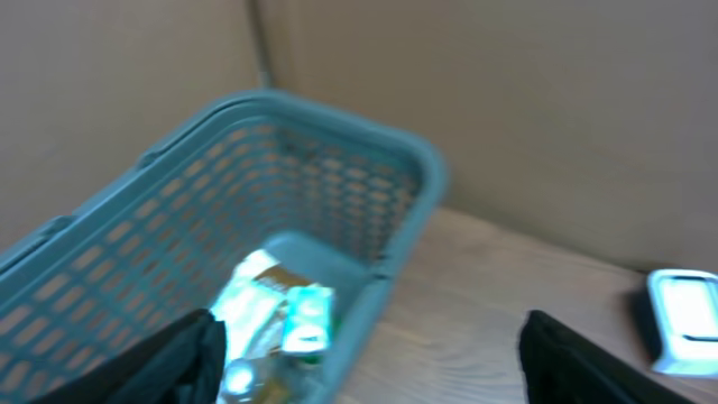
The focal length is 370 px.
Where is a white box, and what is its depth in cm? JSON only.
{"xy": [683, 321], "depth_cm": 47.4}
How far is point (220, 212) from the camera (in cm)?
50.3
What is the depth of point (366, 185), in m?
0.465
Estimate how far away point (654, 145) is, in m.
0.466
